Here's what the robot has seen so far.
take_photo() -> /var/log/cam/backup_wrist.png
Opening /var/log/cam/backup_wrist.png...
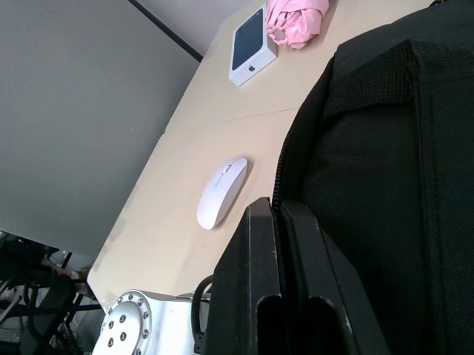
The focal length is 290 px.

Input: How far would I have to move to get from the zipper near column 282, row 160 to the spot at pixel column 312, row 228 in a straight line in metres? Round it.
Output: about 0.04 metres
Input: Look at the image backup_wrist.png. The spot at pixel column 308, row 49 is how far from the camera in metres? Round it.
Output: about 0.44 metres
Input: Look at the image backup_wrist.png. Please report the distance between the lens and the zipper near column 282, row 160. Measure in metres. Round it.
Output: about 0.10 metres
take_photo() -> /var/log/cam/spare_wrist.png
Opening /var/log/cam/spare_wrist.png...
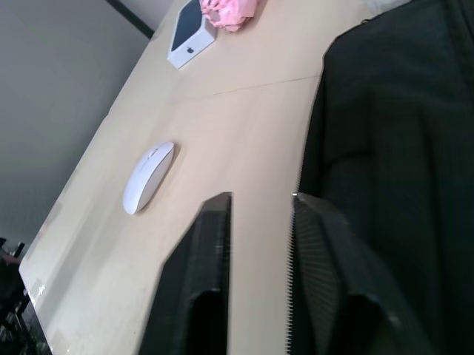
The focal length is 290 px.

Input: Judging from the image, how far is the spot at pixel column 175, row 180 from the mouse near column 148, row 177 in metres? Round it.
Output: about 0.04 metres
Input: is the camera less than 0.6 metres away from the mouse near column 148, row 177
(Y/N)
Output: Y
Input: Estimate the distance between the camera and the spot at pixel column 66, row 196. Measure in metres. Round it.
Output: about 0.63 metres
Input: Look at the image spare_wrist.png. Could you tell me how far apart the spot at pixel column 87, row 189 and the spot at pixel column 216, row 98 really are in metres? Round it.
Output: about 0.34 metres
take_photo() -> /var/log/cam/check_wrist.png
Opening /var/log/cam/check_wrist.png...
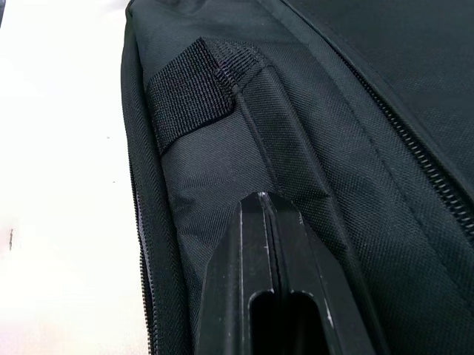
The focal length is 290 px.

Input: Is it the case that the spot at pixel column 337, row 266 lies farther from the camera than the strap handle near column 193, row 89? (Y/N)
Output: N
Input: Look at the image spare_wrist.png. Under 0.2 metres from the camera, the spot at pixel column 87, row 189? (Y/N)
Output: N
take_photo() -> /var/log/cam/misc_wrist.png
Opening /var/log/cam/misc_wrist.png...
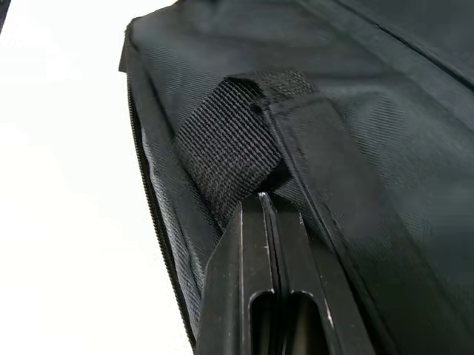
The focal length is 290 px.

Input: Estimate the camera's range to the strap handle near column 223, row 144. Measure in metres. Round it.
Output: about 0.10 metres
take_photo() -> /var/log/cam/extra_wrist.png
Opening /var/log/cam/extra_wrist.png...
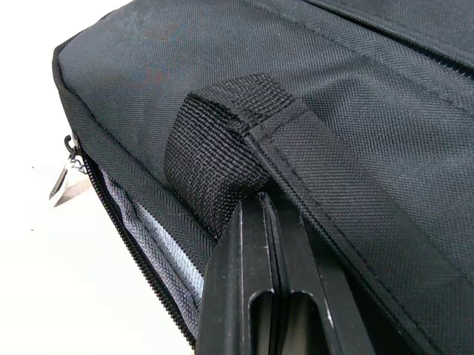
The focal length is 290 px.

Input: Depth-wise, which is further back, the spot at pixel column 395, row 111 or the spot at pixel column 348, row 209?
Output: the spot at pixel column 395, row 111
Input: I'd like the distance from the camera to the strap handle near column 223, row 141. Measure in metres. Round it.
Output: about 0.08 metres
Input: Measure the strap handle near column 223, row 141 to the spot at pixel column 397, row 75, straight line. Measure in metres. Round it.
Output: about 0.07 metres
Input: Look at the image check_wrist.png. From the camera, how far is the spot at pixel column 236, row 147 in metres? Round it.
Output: about 0.11 metres
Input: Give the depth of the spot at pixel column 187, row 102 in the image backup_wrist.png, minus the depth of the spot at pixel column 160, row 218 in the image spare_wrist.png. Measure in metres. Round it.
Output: 0.39 metres
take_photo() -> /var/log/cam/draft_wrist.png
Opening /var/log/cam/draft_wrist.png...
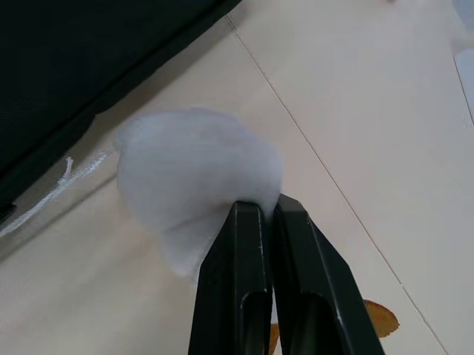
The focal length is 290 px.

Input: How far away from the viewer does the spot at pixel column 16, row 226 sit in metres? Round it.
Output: about 0.11 metres
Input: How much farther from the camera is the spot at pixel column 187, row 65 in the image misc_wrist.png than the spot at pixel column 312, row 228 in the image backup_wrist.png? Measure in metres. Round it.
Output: 0.06 metres
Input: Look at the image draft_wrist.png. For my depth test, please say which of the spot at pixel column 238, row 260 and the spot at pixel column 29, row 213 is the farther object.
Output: the spot at pixel column 29, row 213
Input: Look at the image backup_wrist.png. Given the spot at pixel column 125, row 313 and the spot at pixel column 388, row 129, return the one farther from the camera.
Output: the spot at pixel column 125, row 313
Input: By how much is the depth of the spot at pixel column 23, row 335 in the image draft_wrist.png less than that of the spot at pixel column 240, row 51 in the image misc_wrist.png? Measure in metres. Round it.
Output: 0.03 metres
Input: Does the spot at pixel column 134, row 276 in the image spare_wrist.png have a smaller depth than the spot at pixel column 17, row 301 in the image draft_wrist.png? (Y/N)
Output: N
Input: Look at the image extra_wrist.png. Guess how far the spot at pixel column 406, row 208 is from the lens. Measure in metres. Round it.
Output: about 0.08 metres
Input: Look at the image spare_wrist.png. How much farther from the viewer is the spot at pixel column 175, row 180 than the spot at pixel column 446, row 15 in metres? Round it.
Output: about 0.17 metres
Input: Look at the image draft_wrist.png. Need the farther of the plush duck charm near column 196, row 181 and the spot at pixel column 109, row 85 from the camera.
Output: the spot at pixel column 109, row 85
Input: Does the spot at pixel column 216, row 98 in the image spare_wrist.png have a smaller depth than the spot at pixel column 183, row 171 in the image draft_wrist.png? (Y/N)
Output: N
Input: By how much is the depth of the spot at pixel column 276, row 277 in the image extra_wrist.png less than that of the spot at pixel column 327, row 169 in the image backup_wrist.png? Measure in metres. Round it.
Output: 0.06 metres
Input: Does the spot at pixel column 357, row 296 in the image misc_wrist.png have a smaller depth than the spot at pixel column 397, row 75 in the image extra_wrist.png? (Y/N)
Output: Y
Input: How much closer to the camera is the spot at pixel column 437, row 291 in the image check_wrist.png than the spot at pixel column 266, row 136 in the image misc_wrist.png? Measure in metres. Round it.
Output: 0.02 metres
